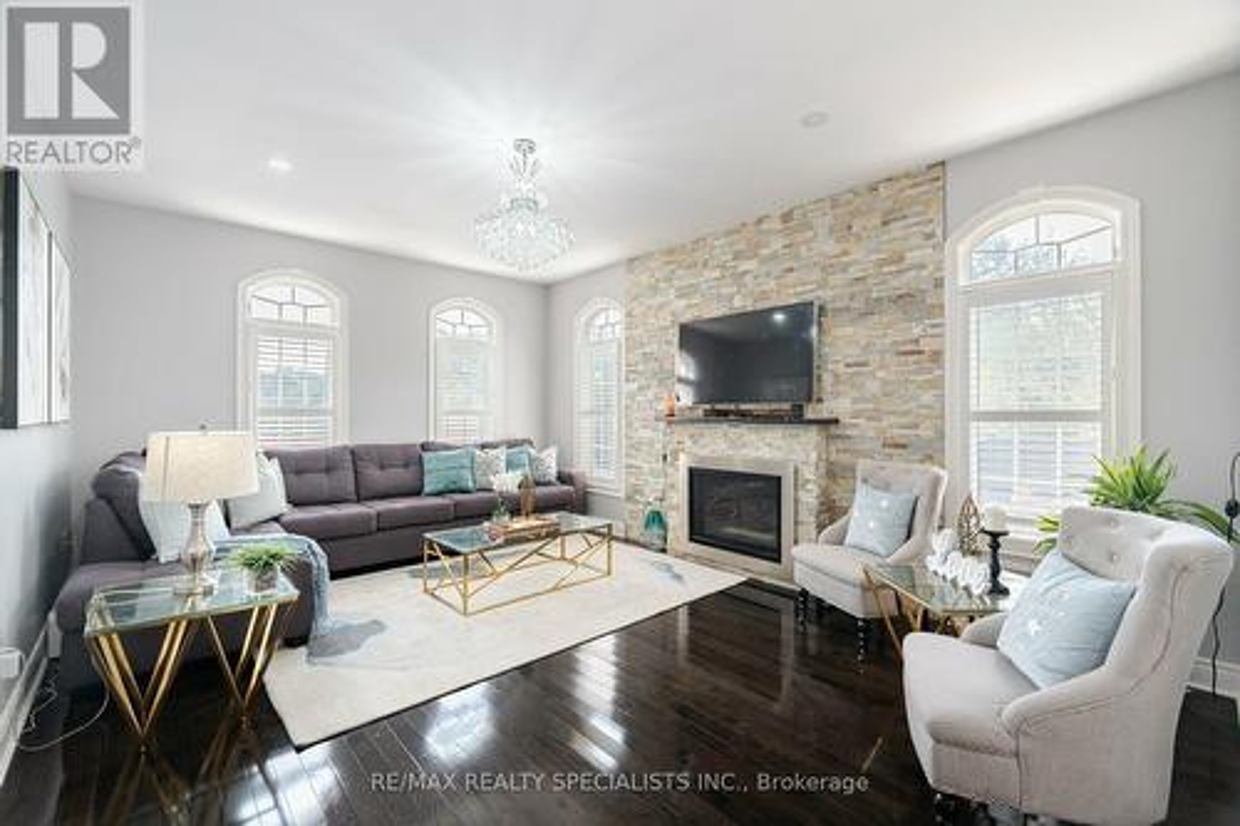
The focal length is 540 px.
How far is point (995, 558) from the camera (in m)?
2.537
